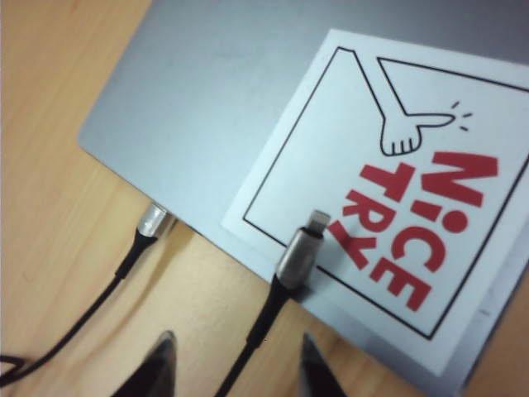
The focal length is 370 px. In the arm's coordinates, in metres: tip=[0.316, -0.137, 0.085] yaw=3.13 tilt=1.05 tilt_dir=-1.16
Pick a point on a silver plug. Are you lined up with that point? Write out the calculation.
Silver plug: pixel (294, 266)
Going straight down, the gripper lands at: (330, 355)
Offset right in the picture ≈ 0.005 m, ignoring height (the point only appears left of the landing spot because of the viewpoint)
Offset up in the picture ≈ 0.025 m
Picture right, in the arm's axes = (cos(yaw), sin(yaw)) = (cos(3.13), sin(3.13)) = (-1.000, 0.012)
Picture up, in the arm's axes = (-sin(yaw), cos(yaw)) = (-0.012, -1.000)
Move = offset right × picture right + offset up × picture up = 0.005 × (-1.000, 0.012) + 0.025 × (-0.012, -1.000) = (-0.005, -0.025) m
New position = tip + move = (0.316, -0.137) + (-0.005, -0.025) = (0.311, -0.162) m
Length of the move = √((-0.005)² + (-0.025)²) = 0.025 m
Lined up (within 0.02 m)? 0.025 ≥ 0.02, so no
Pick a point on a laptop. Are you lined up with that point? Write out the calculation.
Laptop: pixel (252, 115)
Going straight down, the gripper lands at: (330, 355)
Offset right in the picture ≈ -0.018 m
Offset up in the picture ≈ 0.093 m
Picture right, in the arm's axes = (cos(yaw), sin(yaw)) = (cos(3.13), sin(3.13)) = (-1.000, 0.012)
Picture up, in the arm's axes = (-sin(yaw), cos(yaw)) = (-0.012, -1.000)
Move = offset right × picture right + offset up × picture up = -0.018 × (-1.000, 0.012) + 0.093 × (-0.012, -1.000) = (0.017, -0.093) m
New position = tip + move = (0.316, -0.137) + (0.017, -0.093) = (0.333, -0.230) m
Length of the move = √(0.017² + (-0.093)²) = 0.095 m
Lined up (within 0.02 m)? 0.095 ≥ 0.02, so no
